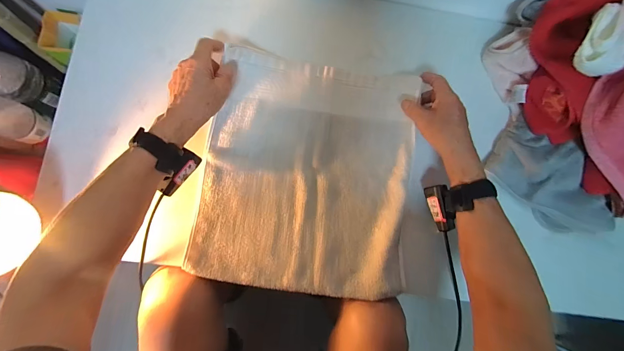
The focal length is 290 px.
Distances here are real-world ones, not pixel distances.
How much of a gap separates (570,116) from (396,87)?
245 millimetres

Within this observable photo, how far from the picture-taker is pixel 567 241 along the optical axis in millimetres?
490

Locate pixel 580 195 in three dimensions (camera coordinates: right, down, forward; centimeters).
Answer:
(41.7, 3.1, 44.6)

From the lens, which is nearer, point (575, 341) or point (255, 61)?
point (255, 61)

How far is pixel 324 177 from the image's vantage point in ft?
1.480

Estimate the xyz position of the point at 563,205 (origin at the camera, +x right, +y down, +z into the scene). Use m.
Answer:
(0.406, 0.048, 0.463)

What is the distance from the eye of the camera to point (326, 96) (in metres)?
0.467

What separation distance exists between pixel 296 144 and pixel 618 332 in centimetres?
140.6

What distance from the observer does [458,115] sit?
40.3cm

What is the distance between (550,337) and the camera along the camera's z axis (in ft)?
0.926

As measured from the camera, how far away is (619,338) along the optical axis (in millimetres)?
1023

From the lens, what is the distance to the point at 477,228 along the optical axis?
0.358m

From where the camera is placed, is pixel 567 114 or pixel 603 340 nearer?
pixel 567 114

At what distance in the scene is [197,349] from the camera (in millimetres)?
408

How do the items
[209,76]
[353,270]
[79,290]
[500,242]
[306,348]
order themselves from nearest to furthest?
[79,290] < [500,242] < [209,76] < [353,270] < [306,348]

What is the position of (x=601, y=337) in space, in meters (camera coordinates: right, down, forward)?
(1.071, 0.598, 1.063)

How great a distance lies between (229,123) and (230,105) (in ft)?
0.097

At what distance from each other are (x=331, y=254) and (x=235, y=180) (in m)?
0.187

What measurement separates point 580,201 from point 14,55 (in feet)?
3.758

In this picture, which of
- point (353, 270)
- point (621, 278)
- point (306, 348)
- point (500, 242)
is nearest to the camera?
point (500, 242)

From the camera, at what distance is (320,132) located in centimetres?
45.6

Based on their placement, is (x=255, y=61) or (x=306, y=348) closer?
(x=255, y=61)

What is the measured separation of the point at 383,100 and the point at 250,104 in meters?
0.217
